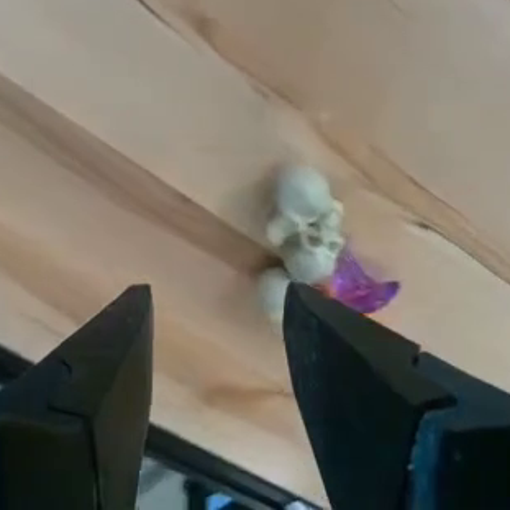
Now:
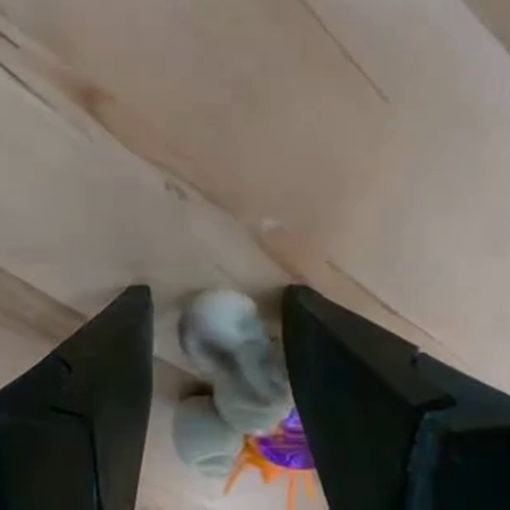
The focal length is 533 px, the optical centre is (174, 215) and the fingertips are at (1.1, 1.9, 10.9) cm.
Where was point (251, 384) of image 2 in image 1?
[313, 244]
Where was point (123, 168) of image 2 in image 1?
[223, 76]
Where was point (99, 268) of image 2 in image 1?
[202, 156]
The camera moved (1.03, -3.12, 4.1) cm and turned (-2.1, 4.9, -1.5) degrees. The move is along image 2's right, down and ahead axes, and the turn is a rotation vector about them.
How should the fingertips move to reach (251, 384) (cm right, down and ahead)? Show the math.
Match in image 1: (313, 244)
Lens distortion: small
Corrected for the turn = (313, 244) rotated by (2.1, -4.9, 1.5) degrees = (265, 227)
Disparity in y = 227 − 384 = -157 px
Pixels from centre = 227 − 215 = 12 px
Depth = (focal length × move down − pixels from centre × move ahead) ÷ disparity = (533 × (-3.12) − 12 × 4.1) ÷ (-157) = (-1662.96 − 49.2) ÷ (-157) = -1712.16 ÷ (-157) = 10.9 cm
Right of the camera = (x − centre x) × depth ÷ focal length = (251 − 174) × 10.9 ÷ 533 = 1.6 cm
Down from the camera = (y − centre y) × depth ÷ focal length = (384 − 215) × 10.9 ÷ 533 = 3.5 cm
Offset = (right, down, depth) − fingertips = (1.6, 3.5, 10.9) − (1.1, 1.9, 10.9) = (0.5, 1.6, 0.0) cm
Between the fingers? maybe
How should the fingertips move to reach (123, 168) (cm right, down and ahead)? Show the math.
Match in image 1: (223, 76)
Lens distortion: small
Corrected for the turn = (223, 76) rotated by (2.1, -4.9, 1.5) degrees = (181, 56)
Disparity in y = 56 − 168 = -112 px
Pixels from centre = 56 − 215 = -159 px
Depth = (focal length × move down − pixels from centre × move ahead) ÷ disparity = (533 × (-3.12) − (-159) × 4.1) ÷ (-112) = (-1662.96 − (-651.9)) ÷ (-112) = -1011.06 ÷ (-112) = 9.0 cm
Right of the camera = (x − centre x) × depth ÷ focal length = (123 − 174) × 9.0 ÷ 533 = -0.9 cm
Down from the camera = (y − centre y) × depth ÷ focal length = (168 − 215) × 9.0 ÷ 533 = -0.8 cm
Offset = (right, down, depth) − fingertips = (-0.9, -0.8, 9.0) − (1.1, 1.9, 10.9) = (-2.0, -2.7, -1.9) cm
Between the fingers? no
